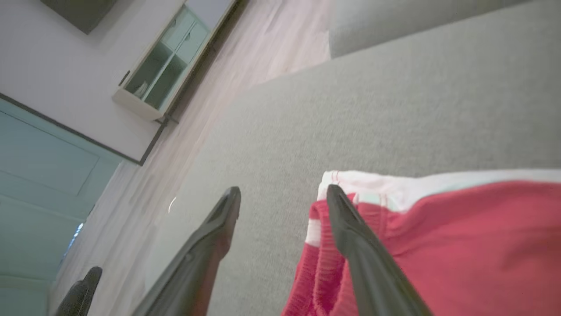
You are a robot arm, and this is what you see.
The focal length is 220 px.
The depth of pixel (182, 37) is 195.0 centimetres.
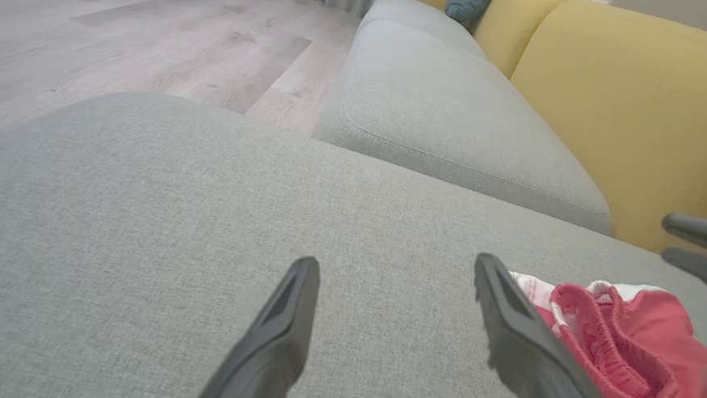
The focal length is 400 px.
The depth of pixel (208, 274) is 24.4 centimetres.
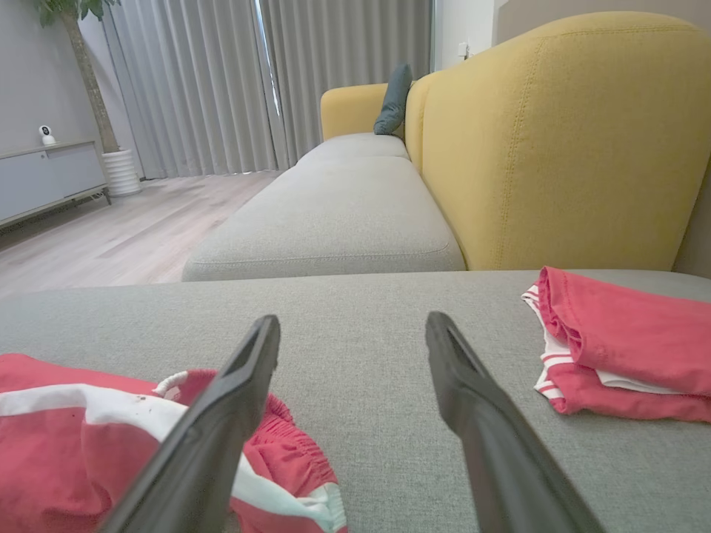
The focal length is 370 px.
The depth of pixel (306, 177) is 120.6 centimetres.
